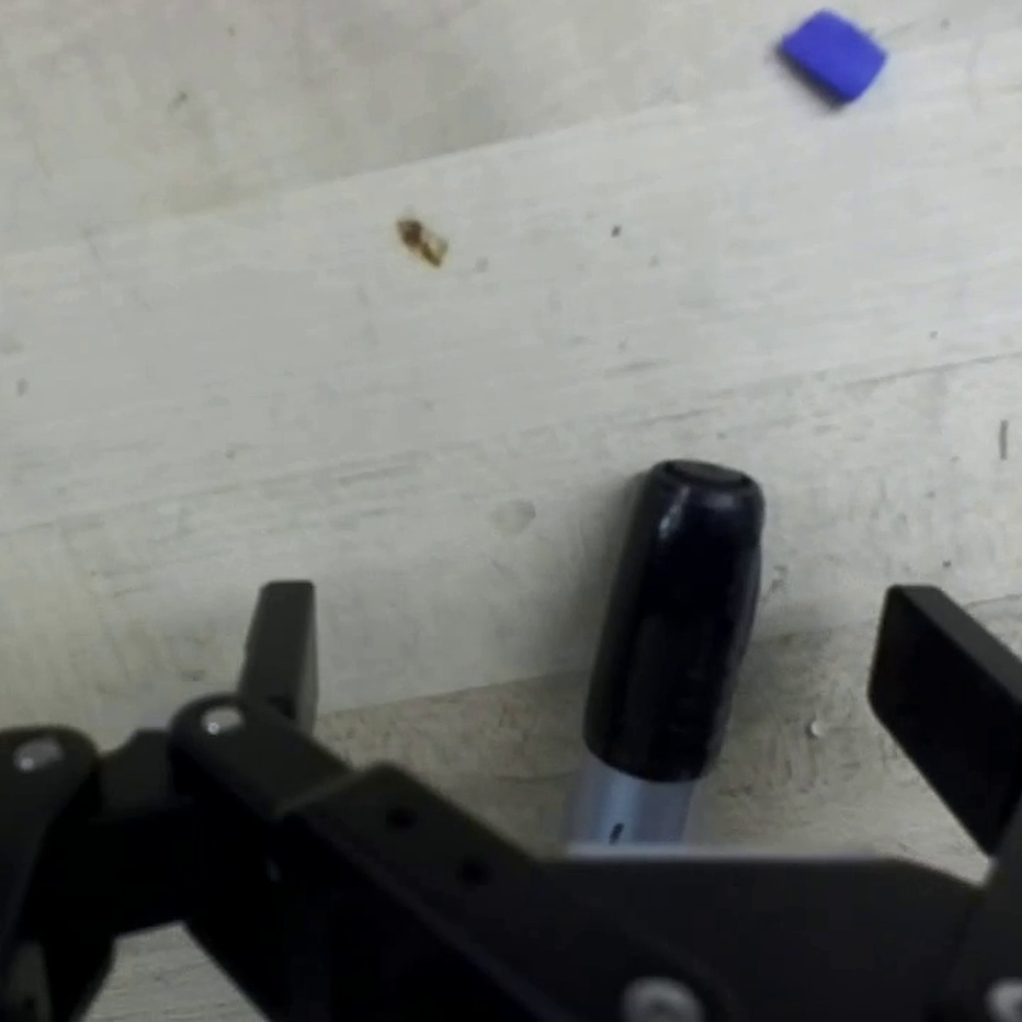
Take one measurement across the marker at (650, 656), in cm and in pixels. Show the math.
True size ≈ 2.2 cm
Edges: (599, 644), (736, 677)
Apparent size = √((736 − 599)² + (677 − 644)²) = 141 px
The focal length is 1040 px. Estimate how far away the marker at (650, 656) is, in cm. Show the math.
Depth = focal length × true size ÷ apparent size = 1040 × 2.2 ÷ 141 = 16.2 cm
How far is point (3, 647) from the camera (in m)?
0.191
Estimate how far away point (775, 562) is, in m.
0.180
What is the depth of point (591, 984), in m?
0.071
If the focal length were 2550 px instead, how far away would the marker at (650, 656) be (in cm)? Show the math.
Depth = focal length × true size ÷ apparent size = 2550 × 2.2 ÷ 141 = 39.8 cm
